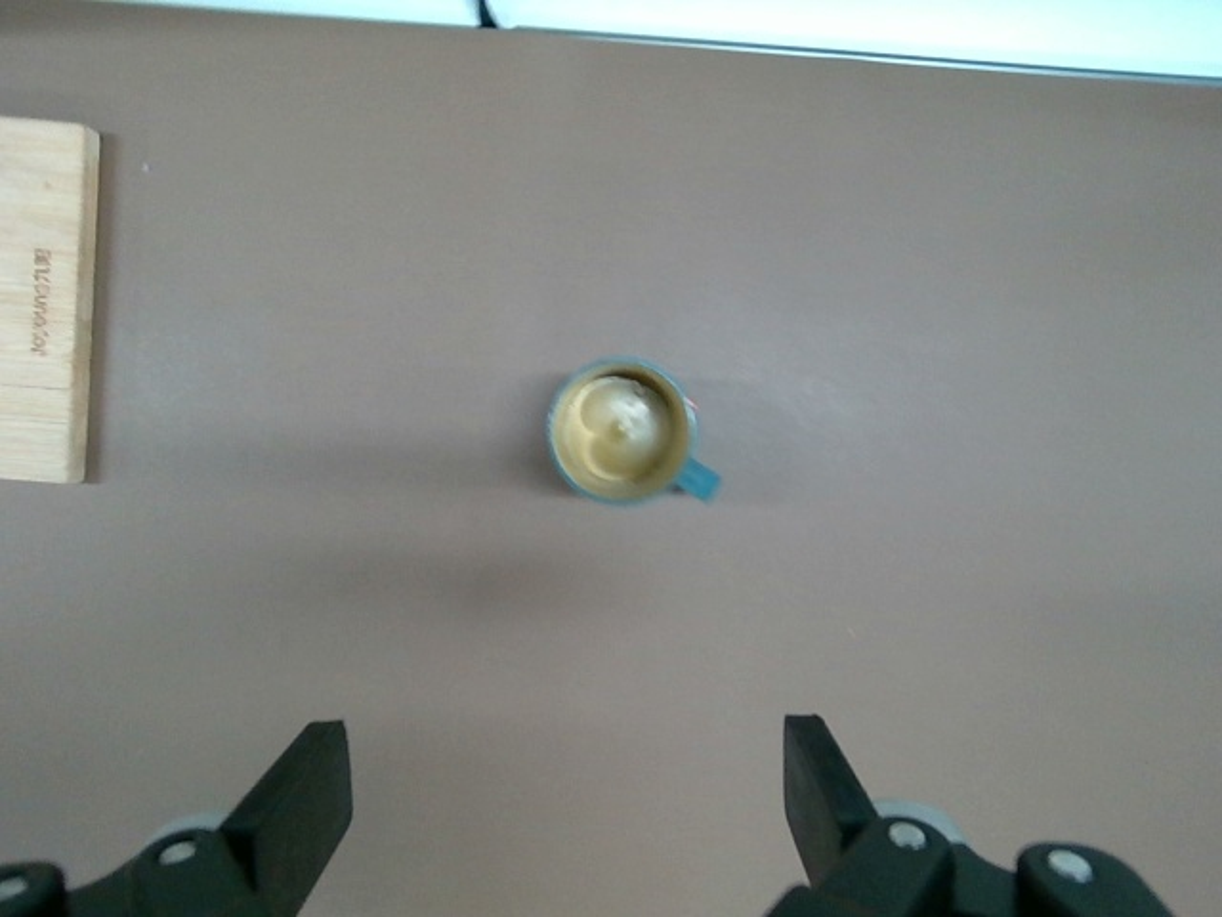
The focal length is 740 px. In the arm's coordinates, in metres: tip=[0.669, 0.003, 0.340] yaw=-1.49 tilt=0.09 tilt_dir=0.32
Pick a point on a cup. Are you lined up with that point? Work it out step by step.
Cup: pixel (621, 419)
Where the gripper would land: (606, 531)
Gap right in the picture ~ 0.011 m
Gap up in the picture ~ 0.076 m
Picture right, in the arm's axes = (cos(yaw), sin(yaw)) = (cos(-1.49), sin(-1.49)) = (0.081, -0.997)
Picture up, in the arm's axes = (-sin(yaw), cos(yaw)) = (0.997, 0.081)
Move = gap right * picture right + gap up * picture up = 0.011 * (0.081, -0.997) + 0.076 * (0.997, 0.081) = (0.077, -0.005) m
Goal = tip + move = (0.669, 0.003) + (0.077, -0.005) = (0.746, -0.002) m
Distance to move = sqrt(0.077**2 + (-0.005)**2) = 0.077 m
Lined up (within 0.02 m)? 0.077 >= 0.02, so no
